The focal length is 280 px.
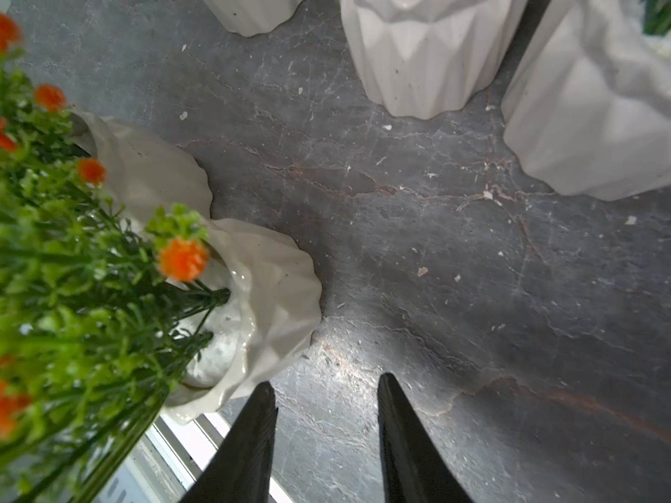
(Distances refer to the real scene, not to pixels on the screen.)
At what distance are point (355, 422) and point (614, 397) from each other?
131 millimetres

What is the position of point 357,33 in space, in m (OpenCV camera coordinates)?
(0.010, -0.099, 0.135)

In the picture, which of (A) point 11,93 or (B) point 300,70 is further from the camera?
(B) point 300,70

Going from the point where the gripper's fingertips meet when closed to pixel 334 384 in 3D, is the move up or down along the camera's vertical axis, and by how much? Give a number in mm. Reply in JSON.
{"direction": "down", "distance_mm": 31}

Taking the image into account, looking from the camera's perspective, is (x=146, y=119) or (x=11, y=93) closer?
(x=11, y=93)

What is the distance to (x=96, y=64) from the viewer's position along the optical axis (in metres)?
0.266

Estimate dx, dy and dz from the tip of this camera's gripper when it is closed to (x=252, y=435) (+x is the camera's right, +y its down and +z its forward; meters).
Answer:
(-0.016, -0.005, -0.026)

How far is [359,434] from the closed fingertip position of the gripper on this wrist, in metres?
0.100

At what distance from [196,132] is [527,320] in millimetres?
261

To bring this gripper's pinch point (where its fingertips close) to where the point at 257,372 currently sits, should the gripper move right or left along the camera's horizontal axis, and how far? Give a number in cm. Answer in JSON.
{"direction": "left", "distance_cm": 3.0}

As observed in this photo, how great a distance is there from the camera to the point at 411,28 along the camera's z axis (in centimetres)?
11.6

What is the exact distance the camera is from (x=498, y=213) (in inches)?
6.46

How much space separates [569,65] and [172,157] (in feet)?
0.707

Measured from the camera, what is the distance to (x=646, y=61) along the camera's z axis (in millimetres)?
84

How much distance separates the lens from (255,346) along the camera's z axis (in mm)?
115

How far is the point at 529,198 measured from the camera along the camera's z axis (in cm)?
16.1

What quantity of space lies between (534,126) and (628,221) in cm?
6.9

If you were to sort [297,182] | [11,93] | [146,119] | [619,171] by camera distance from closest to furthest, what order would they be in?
[11,93] → [619,171] → [297,182] → [146,119]

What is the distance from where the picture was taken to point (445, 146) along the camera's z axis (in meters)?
0.173

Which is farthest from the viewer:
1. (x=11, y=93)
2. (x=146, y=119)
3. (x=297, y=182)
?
(x=146, y=119)

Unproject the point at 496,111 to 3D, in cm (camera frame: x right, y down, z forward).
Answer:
(9.3, -7.6, 16.8)

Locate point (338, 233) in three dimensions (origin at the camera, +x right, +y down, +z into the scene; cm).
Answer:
(0.1, -1.2, 18.8)

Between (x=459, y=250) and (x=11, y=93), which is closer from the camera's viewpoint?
(x=11, y=93)

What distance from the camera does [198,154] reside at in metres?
0.224

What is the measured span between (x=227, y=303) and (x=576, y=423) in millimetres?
181

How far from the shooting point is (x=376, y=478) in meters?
0.172

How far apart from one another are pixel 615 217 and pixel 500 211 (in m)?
0.051
